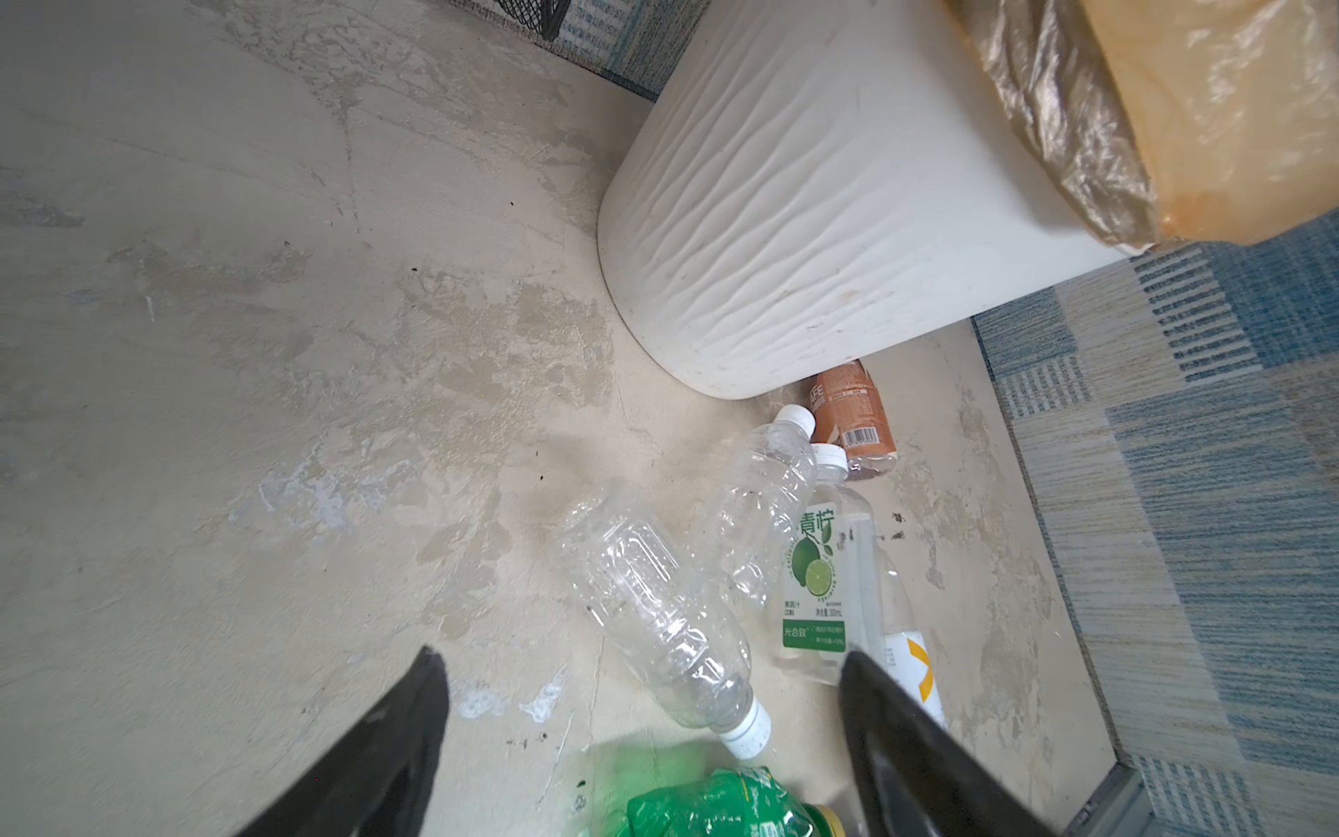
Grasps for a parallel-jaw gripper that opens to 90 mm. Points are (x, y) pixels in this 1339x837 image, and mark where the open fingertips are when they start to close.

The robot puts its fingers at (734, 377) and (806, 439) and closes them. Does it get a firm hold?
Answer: No

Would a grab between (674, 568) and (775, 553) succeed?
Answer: No

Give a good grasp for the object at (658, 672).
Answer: [[681, 519], [757, 642]]

